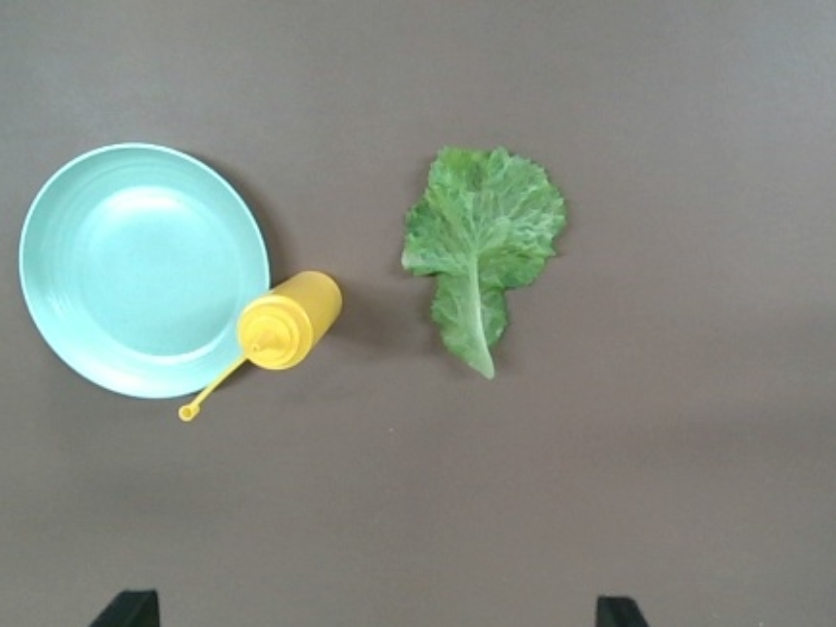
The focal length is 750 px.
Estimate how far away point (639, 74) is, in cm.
55.4
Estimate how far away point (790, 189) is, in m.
0.567
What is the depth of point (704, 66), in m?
0.550
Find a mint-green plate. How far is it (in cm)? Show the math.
Pixel: (145, 262)
Edge pixels: (91, 379), (190, 156)
Apparent span = √((190 − 91)² + (379 − 156)²) = 244 px
Actual span ≈ 19.9 cm
Depth = focal length × actual span / apparent span = 750 × 19.9 / 244 = 61.2 cm
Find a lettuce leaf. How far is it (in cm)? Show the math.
Pixel: (487, 222)
Edge pixels: (436, 321), (520, 156)
Apparent span = √((520 − 436)² + (321 − 156)²) = 185 px
Actual span ≈ 14.1 cm
Depth = focal length × actual span / apparent span = 750 × 14.1 / 185 = 57.2 cm
